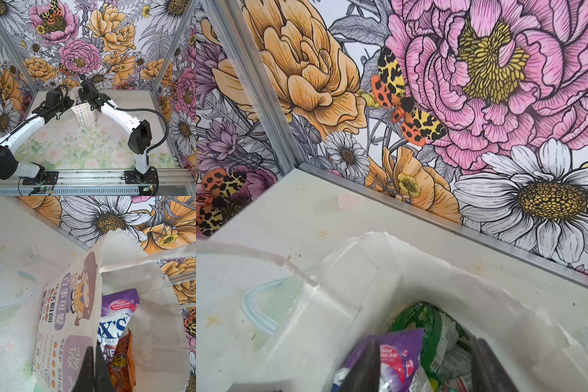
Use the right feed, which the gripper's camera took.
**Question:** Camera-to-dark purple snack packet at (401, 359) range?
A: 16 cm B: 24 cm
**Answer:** A: 16 cm

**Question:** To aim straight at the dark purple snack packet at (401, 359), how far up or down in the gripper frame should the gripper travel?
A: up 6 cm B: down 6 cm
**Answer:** B: down 6 cm

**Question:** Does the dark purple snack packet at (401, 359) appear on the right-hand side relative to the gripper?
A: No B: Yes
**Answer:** A: No

